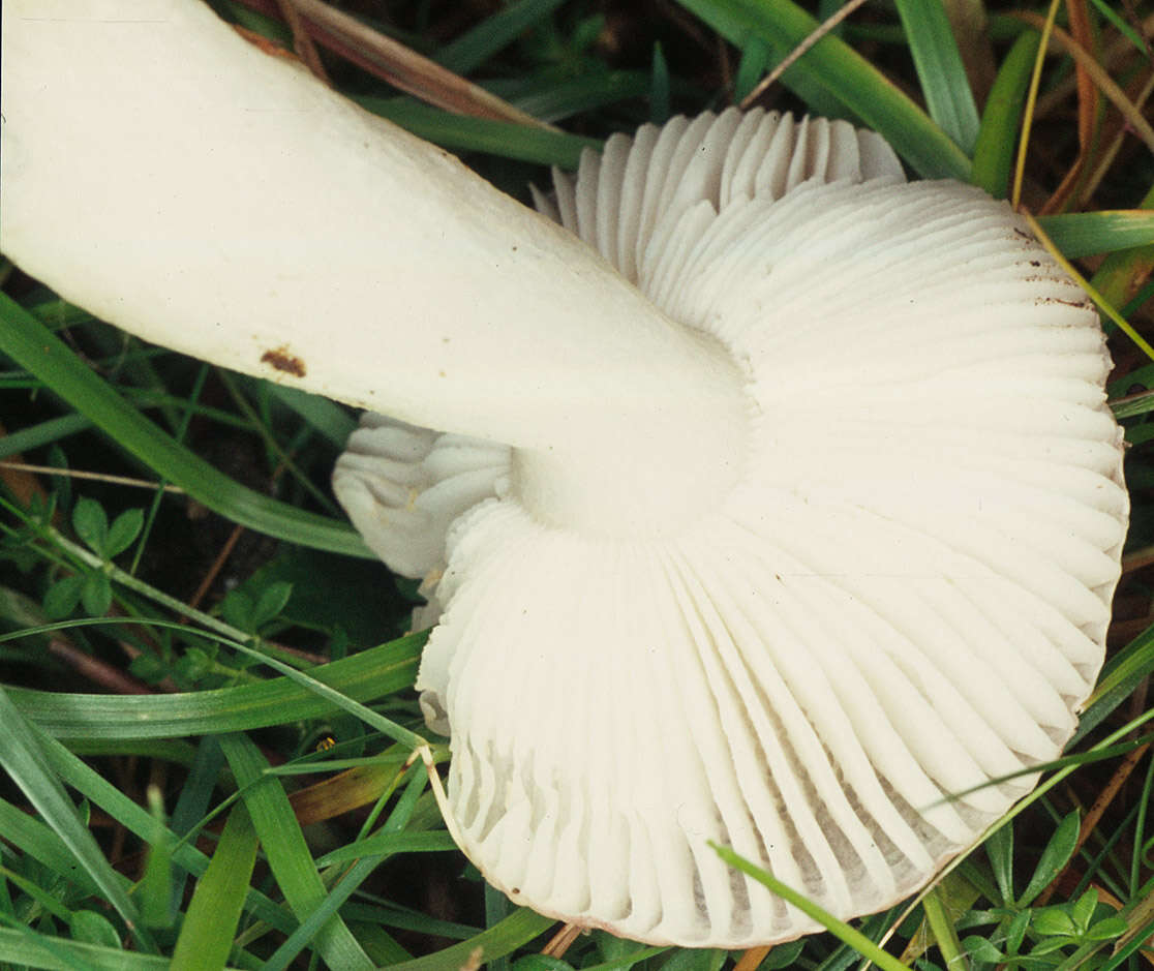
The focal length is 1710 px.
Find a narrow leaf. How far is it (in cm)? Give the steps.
Location: (1004, 118)
Opposite edges: (985, 189), (1026, 31)
Apparent size = sqrt((1026 - 985)^2 + (189 - 31)^2) = 163 px
Actual size ≈ 1.4 cm
Depth = focal length * actual size / apparent size = 1710 * 1.4 / 163 = 14.7 cm
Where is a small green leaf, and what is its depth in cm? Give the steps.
Location: (218, 899)
Opposite edges: (190, 970), (247, 811)
Apparent size = sqrt((247 - 190)^2 + (970 - 811)^2) = 169 px
Actual size ≈ 1.3 cm
Depth = focal length * actual size / apparent size = 1710 * 1.3 / 169 = 13.2 cm
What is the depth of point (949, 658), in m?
0.120
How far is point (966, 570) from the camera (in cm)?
11.9
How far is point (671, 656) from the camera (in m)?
0.123
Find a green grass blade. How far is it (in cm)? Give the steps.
Location: (224, 701)
Opposite edges: (30, 719), (415, 673)
Apparent size = sqrt((415 - 30)^2 + (719 - 673)^2) = 388 px
Actual size ≈ 3.1 cm
Depth = focal length * actual size / apparent size = 1710 * 3.1 / 388 = 13.7 cm
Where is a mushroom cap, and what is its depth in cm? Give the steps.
Location: (798, 568)
Opposite edges: (626, 932), (954, 187)
Apparent size = sqrt((954 - 626)^2 + (932 - 187)^2) = 814 px
Actual size ≈ 5.8 cm
Depth = focal length * actual size / apparent size = 1710 * 5.8 / 814 = 12.2 cm
